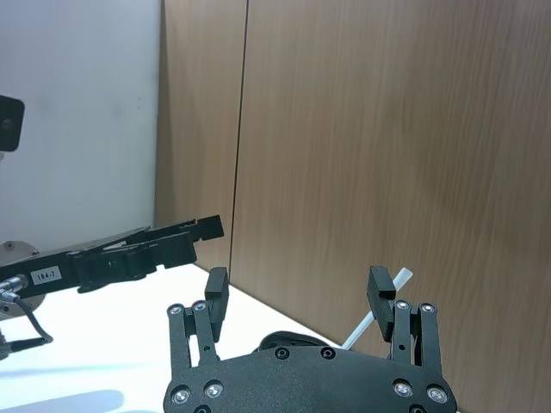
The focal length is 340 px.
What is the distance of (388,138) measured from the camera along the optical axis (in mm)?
430

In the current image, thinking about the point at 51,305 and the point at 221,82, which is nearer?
the point at 51,305

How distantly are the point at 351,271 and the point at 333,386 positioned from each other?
0.386m

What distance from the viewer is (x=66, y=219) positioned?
0.787m

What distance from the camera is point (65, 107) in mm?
741

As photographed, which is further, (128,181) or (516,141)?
(128,181)

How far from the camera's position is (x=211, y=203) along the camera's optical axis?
0.731 m

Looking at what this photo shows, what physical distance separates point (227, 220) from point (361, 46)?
15.95 inches

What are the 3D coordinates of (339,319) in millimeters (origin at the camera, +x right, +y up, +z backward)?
(93, -169, -505)

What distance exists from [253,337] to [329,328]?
0.384 feet

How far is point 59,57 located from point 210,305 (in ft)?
2.629

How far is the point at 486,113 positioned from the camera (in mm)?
349

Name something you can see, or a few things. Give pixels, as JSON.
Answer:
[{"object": "straw", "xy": [359, 330]}]

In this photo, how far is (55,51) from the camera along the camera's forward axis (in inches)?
27.90

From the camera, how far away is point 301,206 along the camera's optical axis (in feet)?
1.788

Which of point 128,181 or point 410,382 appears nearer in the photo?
point 410,382

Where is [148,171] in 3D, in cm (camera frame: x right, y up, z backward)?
(-34.3, 9.3, -90.0)

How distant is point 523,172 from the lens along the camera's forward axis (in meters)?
0.329
